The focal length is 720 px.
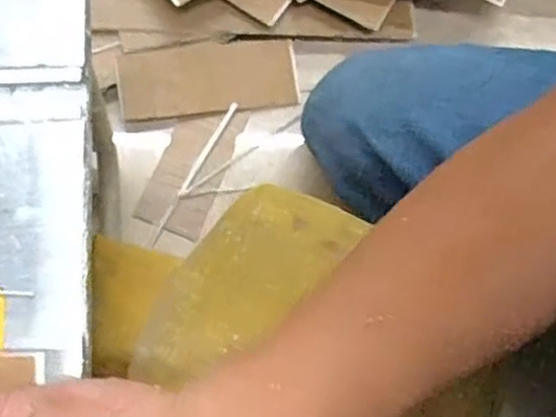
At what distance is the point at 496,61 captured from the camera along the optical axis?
589 millimetres

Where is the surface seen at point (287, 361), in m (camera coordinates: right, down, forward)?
(0.004, 0.069, 0.328)

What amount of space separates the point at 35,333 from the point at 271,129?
40.2cm

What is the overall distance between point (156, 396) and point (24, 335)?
95 mm

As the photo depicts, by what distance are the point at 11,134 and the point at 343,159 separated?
11.48 inches

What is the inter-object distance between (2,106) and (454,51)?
367 mm

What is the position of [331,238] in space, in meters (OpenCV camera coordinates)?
(0.034, 0.020, 0.469)

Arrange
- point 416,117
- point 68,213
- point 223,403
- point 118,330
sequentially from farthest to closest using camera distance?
point 416,117
point 118,330
point 68,213
point 223,403

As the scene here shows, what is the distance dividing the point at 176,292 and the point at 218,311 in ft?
0.141

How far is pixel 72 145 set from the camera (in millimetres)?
414

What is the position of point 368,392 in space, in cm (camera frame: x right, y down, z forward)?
(4.0, 8.2, 32.6)

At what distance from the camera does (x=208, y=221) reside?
0.702m

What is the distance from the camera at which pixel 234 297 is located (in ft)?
1.477

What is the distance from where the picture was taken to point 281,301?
44.1cm

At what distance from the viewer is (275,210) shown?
0.476 metres

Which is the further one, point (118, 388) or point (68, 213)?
point (68, 213)

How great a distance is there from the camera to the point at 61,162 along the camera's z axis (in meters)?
0.411

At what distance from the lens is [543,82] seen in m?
0.563

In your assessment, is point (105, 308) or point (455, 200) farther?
point (105, 308)

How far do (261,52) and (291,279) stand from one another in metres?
0.360

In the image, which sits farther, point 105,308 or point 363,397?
point 105,308

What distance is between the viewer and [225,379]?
0.326 m

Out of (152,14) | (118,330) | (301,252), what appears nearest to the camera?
(301,252)
